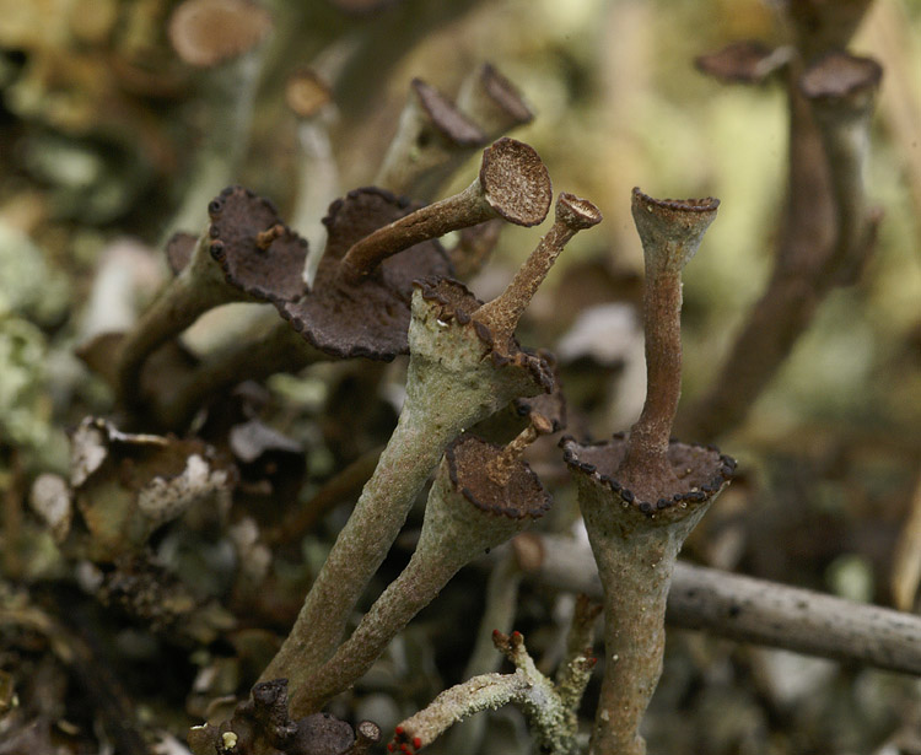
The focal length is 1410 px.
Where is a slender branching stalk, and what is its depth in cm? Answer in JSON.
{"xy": [414, 447], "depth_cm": 4.1}
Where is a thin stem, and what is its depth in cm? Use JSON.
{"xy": [662, 334], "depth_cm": 4.2}
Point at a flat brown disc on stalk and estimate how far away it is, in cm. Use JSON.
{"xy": [684, 465], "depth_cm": 4.3}
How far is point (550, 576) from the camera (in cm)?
5.1
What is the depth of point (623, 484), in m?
0.04
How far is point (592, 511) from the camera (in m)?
0.04
